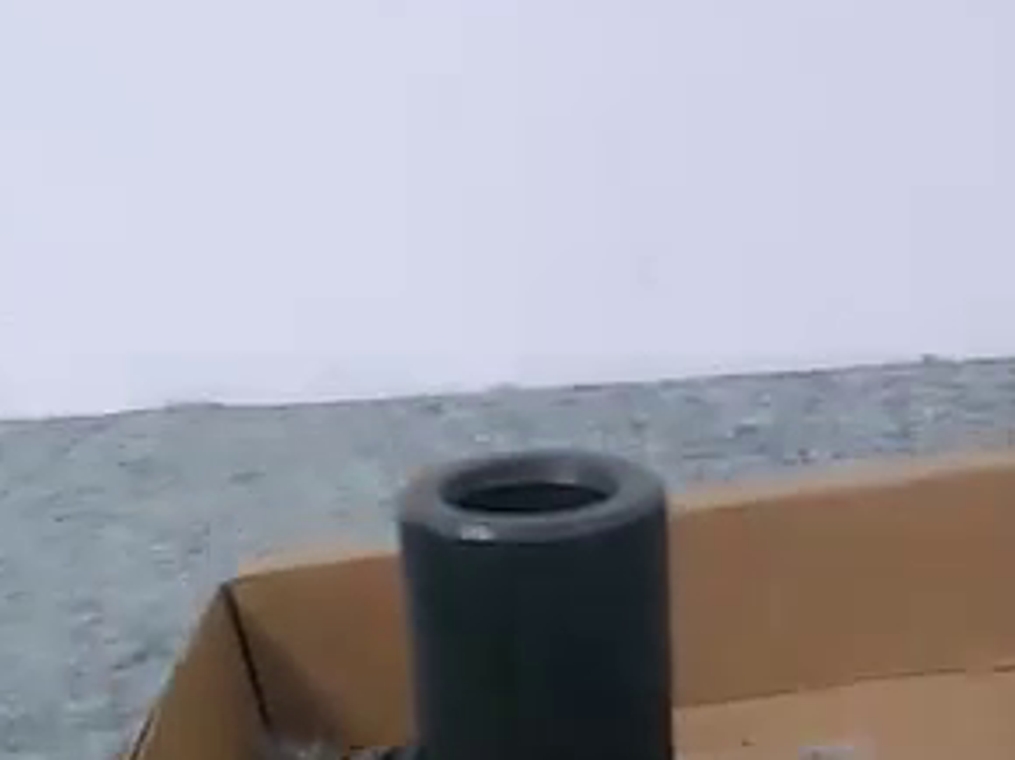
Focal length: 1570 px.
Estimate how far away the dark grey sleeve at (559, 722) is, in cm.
11.0
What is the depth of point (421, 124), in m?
0.418
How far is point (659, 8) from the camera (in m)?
0.390
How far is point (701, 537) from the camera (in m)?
0.268
